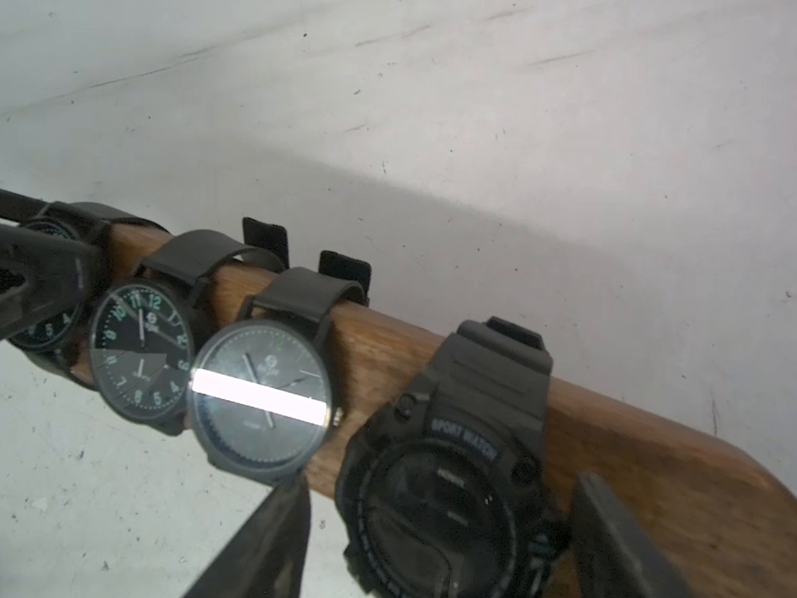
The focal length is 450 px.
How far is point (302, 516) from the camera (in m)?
0.08
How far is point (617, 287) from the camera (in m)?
0.20
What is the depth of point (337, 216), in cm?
23.1
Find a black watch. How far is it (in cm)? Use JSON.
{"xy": [265, 410], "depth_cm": 12.0}
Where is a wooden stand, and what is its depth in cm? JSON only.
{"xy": [712, 507], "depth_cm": 10.2}
